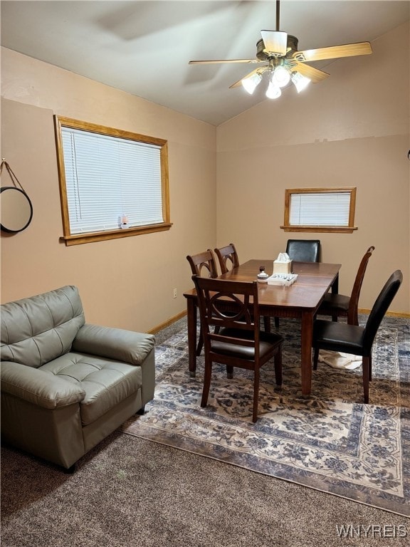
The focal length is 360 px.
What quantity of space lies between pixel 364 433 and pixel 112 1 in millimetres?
3171

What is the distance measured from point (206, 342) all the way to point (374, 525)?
137 centimetres

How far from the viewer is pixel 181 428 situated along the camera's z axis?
241cm

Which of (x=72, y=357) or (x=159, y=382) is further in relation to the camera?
(x=159, y=382)

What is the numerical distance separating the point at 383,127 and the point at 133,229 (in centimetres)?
321

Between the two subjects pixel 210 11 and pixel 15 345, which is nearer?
pixel 15 345

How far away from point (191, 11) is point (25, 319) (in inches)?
95.9

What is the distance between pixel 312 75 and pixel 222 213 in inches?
109

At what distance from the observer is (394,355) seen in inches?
136

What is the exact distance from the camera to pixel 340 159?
464 cm

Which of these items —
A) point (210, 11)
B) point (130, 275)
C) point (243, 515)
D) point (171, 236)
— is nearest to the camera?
point (243, 515)

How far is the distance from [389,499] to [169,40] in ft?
11.1

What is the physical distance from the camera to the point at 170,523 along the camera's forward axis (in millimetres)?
1710

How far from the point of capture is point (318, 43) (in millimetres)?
3699

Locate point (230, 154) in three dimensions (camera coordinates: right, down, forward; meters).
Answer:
(0.38, -1.71, 5.27)

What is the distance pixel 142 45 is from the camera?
2.87 meters

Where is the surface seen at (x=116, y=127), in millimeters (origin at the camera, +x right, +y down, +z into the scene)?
(-829, -1368, 3414)

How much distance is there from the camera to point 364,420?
2.46m

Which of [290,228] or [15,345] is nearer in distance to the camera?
[15,345]

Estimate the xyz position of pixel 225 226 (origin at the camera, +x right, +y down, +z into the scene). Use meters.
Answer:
(0.31, -0.71, 5.50)

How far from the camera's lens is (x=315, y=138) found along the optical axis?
15.5 feet

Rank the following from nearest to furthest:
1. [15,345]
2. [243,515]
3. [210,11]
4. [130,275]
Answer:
[243,515] < [15,345] < [210,11] < [130,275]

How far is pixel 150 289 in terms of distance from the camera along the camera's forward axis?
411 centimetres
